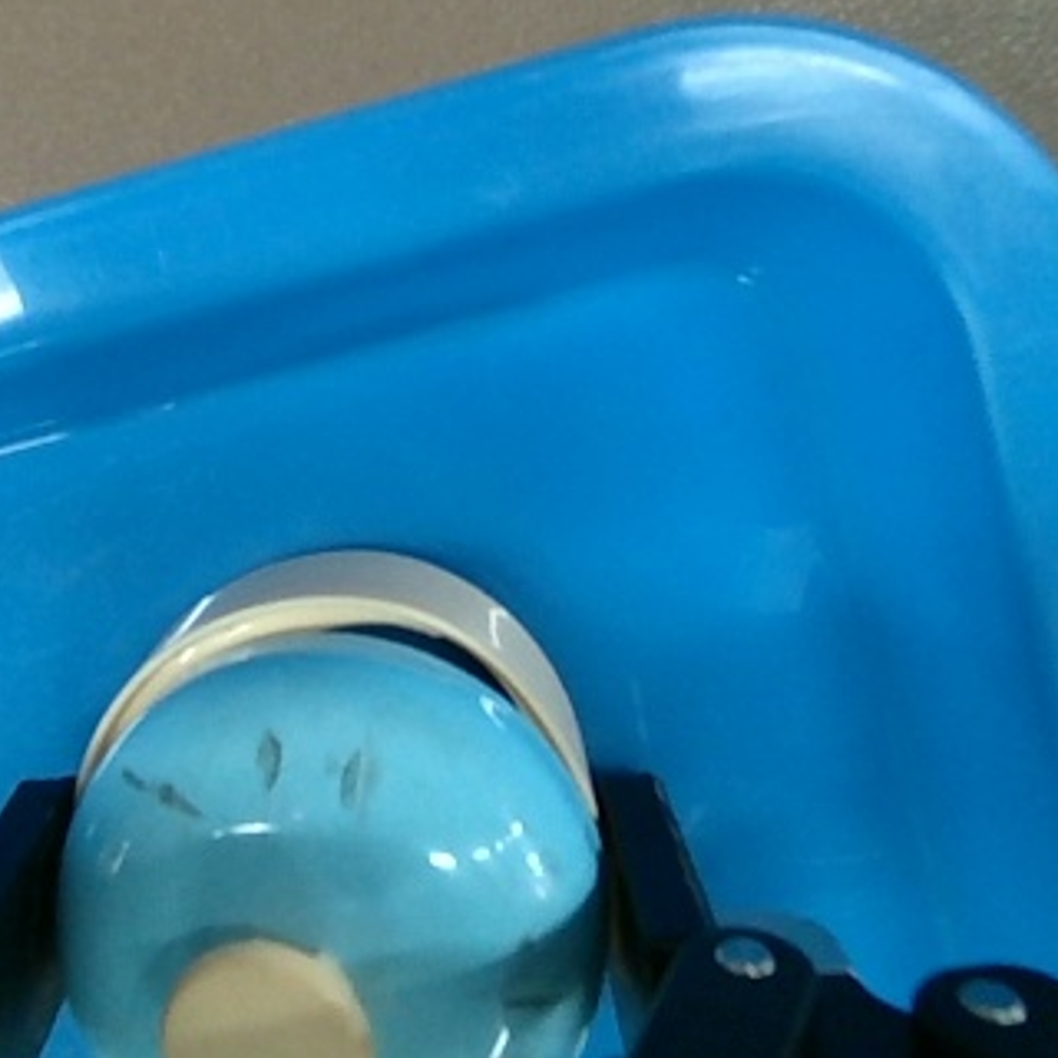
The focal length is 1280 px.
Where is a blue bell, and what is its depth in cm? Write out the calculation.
Location: (332, 871)
Edges: (61, 891), (600, 891)
Apparent size = 600 - 61 = 539 px
Physical size ≈ 5.4 cm
Distance from the camera = focal length * physical size / apparent size = 1280 * 5.4 / 539 = 12.8 cm
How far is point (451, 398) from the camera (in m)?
0.150
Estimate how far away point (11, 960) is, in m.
0.126
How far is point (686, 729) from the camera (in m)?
0.152
